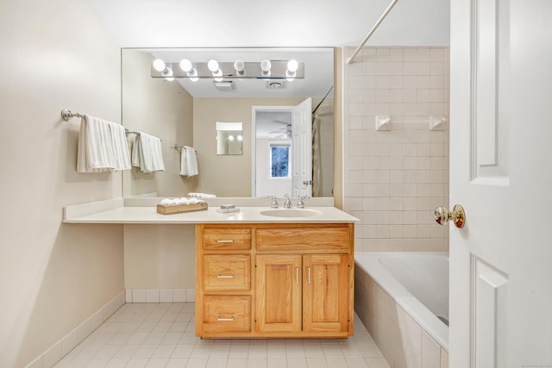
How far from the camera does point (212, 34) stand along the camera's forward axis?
208 centimetres

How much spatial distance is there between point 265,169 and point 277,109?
511 millimetres

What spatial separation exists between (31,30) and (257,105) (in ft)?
4.60

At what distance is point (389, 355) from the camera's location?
156 centimetres

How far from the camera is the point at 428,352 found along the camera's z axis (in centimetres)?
119

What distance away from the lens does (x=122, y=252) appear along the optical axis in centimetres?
230

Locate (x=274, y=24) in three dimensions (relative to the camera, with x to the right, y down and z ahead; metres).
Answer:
(-0.01, -1.15, 1.96)

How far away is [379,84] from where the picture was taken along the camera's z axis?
222 cm

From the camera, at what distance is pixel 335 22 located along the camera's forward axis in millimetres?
1962

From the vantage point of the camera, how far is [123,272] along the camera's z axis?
7.61ft

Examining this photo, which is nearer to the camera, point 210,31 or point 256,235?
point 256,235

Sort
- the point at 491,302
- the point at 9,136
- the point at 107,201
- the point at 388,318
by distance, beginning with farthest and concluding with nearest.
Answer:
1. the point at 107,201
2. the point at 388,318
3. the point at 9,136
4. the point at 491,302

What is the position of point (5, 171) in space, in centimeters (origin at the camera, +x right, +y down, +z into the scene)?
(-126, -6, 126)

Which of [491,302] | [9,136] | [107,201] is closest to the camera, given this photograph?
[491,302]

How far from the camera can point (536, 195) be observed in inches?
20.3

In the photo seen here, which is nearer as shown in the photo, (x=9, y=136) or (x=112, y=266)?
(x=9, y=136)

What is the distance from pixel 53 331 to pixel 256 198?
1512mm

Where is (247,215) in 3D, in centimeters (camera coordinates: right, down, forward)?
(-19, 22, 185)

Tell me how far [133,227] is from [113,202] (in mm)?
311

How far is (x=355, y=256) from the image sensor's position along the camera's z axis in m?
2.19

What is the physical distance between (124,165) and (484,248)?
206cm

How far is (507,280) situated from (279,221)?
1.16 meters
